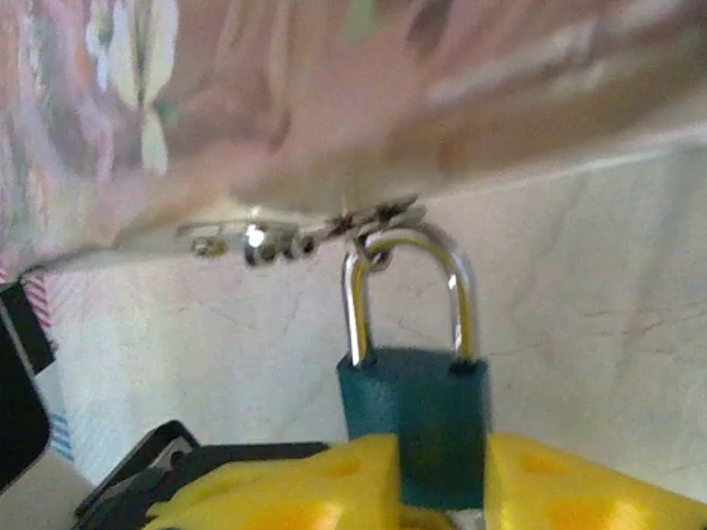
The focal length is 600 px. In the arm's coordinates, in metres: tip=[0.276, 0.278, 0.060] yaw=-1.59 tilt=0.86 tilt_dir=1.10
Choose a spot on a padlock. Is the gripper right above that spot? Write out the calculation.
Padlock: pixel (418, 394)
Going straight down, the gripper lands at: (442, 460)
Error right in the picture ≈ -0.002 m
Error up in the picture ≈ 0.011 m
Picture right, in the arm's axes = (cos(yaw), sin(yaw)) = (cos(-1.59), sin(-1.59)) = (-0.019, -1.000)
Picture up, in the arm's axes = (-sin(yaw), cos(yaw)) = (1.000, -0.019)
Move = error right * picture right + error up * picture up = -0.002 * (-0.019, -1.000) + 0.011 * (1.000, -0.019) = (0.011, 0.002) m
New position = tip + move = (0.276, 0.278) + (0.011, 0.002) = (0.287, 0.280) m
Distance to move = sqrt(0.011^2 + 0.002^2) = 0.011 m
Lined up (within 0.02 m)? 0.011 < 0.02, so yes
